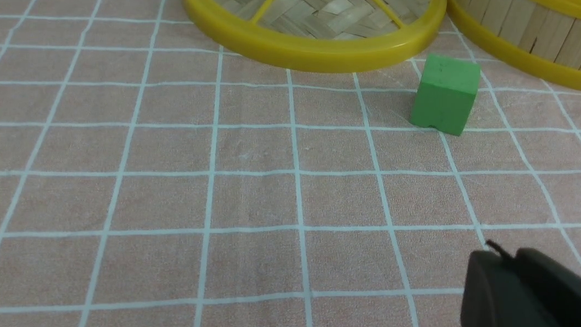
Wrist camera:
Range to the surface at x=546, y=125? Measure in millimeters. Approx. 327 millimeters
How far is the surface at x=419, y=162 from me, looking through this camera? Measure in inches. Approx. 11.5 inches
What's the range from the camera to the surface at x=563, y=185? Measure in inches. Approx. 11.3 inches
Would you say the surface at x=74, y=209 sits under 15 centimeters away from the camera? No
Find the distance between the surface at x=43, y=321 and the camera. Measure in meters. Approx. 0.208 meters
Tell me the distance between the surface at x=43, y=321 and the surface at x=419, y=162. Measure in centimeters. Approx. 20.7 centimeters
